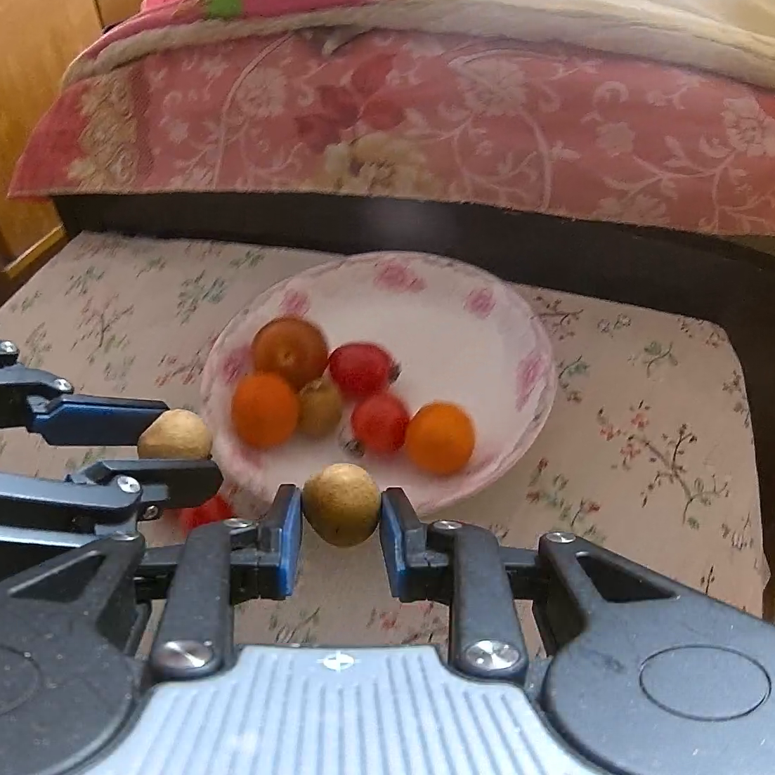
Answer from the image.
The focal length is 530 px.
As the camera sees it, how much left or right, up or down, and forward or back does the orange fruit @ 439,433 need to travel to get to the white floral plate @ 463,338?
(1) right: 2.7 centimeters; down: 4.6 centimeters; forward: 6.7 centimeters
(2) left: 2.7 centimeters; up: 4.6 centimeters; forward: 6.7 centimeters
(3) right: 2.7 centimeters; up: 4.6 centimeters; forward: 6.7 centimeters
(4) left: 2.7 centimeters; down: 4.6 centimeters; forward: 6.7 centimeters
=> 3
Choose farther or closer: relative to the camera, which way must the red tomato @ 381,421 move to reach the small tan round fruit @ 341,497?
(1) farther
(2) closer
=> 2
If the gripper fingers can only open to 5 centimeters, is the orange fruit @ 439,433 too wide to fit between them?
(1) Yes
(2) No
=> 2
For grasp planning: is the width of the red tomato @ 381,421 less than 5 centimeters?
(1) No
(2) Yes
=> 2
To get to the white floral plate @ 463,338 in this view, which way must the small tan round fruit @ 341,497 slide, left or right?
(1) left
(2) right
=> 2
What vertical direction in the picture is the small tan round fruit @ 341,497 from the white floral plate @ 463,338, up or down?
(1) down
(2) up
=> 1
Is the small tan round fruit @ 341,497 less than 1 centimeter in width?
(1) Yes
(2) No
=> 2
